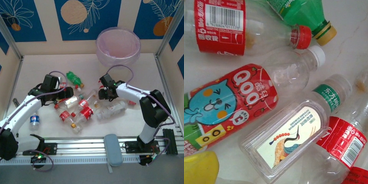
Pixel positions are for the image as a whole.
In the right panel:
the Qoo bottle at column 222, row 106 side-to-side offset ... left: 7 centimetres
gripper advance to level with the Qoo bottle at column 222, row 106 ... 6 centimetres
